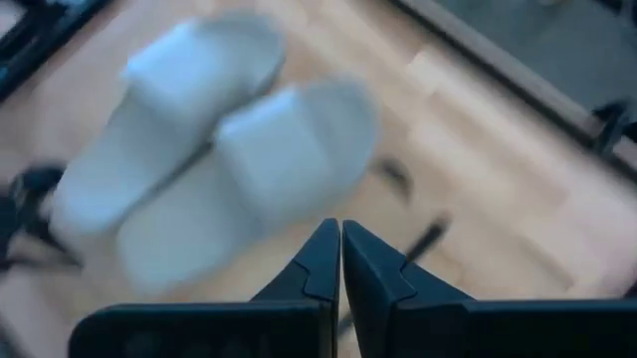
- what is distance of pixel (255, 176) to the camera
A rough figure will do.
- Pixel (255, 176) sits about 0.26 meters away.
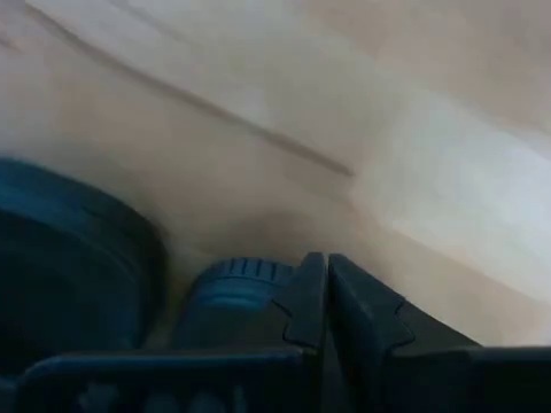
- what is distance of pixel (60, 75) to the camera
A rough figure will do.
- Pixel (60, 75) sits about 0.11 meters away.
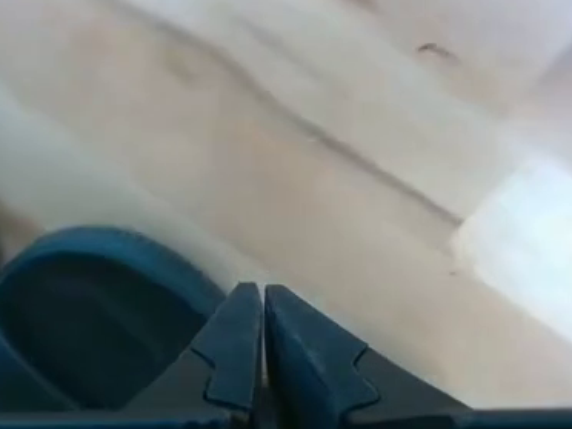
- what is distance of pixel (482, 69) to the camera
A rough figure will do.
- Pixel (482, 69) sits about 0.16 meters away.
